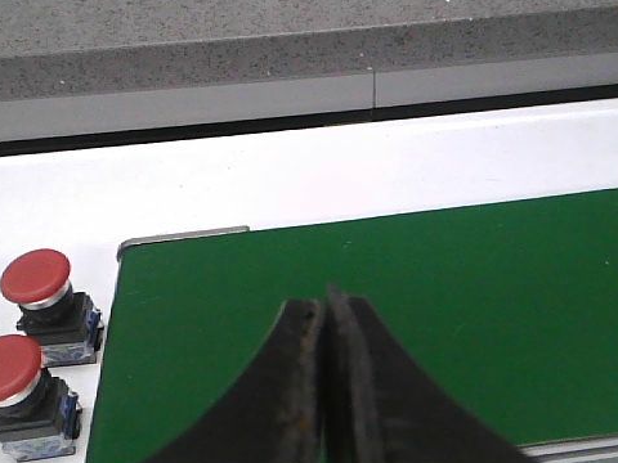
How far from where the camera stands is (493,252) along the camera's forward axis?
0.36 meters

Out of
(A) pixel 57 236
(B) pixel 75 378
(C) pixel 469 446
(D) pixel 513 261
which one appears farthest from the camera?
(A) pixel 57 236

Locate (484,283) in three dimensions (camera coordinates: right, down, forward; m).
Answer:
(0.095, 0.028, 0.342)

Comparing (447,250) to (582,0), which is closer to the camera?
(447,250)

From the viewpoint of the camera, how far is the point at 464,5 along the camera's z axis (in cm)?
50.0

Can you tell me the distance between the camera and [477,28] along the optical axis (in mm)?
494

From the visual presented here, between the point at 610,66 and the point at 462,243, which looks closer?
the point at 462,243

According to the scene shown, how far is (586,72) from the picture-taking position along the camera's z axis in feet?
1.79

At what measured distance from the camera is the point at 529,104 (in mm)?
563

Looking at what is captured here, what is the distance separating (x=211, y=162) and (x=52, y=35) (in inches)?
6.34

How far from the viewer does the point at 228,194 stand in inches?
19.90

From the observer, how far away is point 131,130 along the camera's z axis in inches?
22.03

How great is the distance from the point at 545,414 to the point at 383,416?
243 mm

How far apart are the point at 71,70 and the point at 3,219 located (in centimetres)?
12.9

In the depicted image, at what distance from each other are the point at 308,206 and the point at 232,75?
128 mm

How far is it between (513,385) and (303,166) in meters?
0.28

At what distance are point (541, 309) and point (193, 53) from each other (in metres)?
0.33

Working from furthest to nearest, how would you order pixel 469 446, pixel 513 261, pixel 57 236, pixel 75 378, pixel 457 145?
pixel 457 145 → pixel 57 236 → pixel 75 378 → pixel 513 261 → pixel 469 446

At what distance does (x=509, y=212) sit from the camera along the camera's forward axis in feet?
1.24

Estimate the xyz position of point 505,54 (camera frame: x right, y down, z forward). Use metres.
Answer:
(0.164, -0.148, 0.518)

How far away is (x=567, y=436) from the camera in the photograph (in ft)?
0.92

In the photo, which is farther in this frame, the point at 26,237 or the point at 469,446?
the point at 26,237

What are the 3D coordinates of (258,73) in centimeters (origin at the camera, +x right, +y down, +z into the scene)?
(-4.2, -13.0, 51.6)
